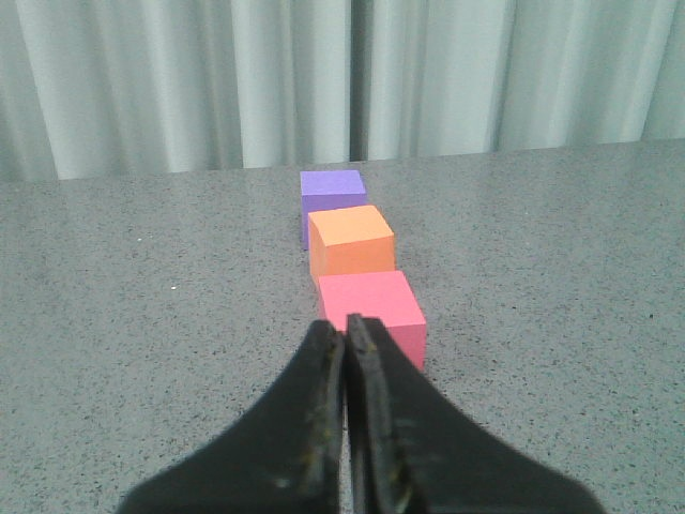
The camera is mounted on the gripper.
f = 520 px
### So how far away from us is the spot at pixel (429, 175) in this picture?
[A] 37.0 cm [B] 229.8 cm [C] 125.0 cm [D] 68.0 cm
D

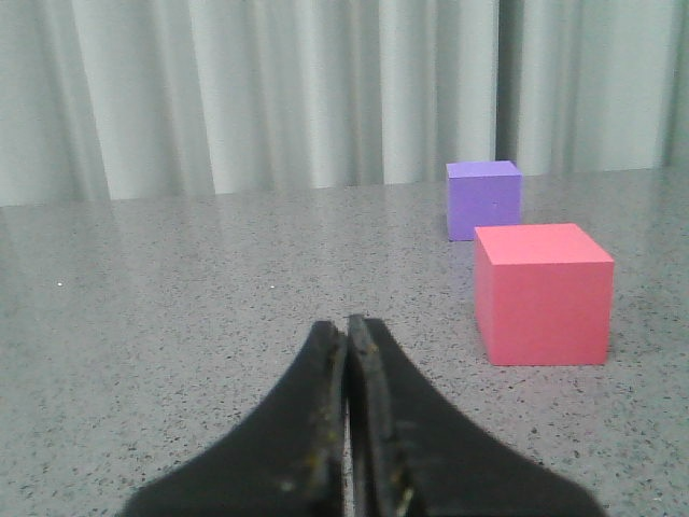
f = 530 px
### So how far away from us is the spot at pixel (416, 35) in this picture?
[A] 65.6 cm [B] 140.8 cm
A

